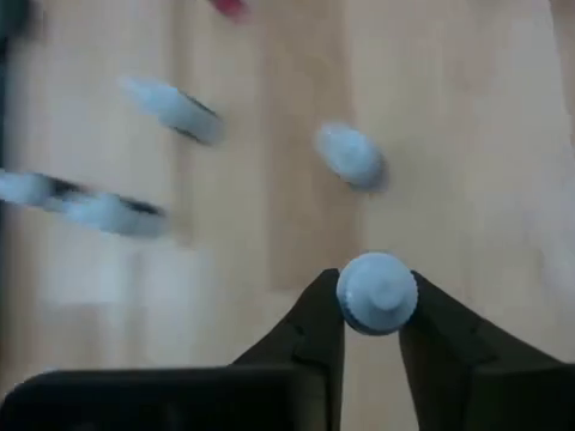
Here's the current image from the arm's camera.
Input: How wide is the white cap located at (376, 289), so I know how far to open the claw (meters)?
Output: ~0.016m.
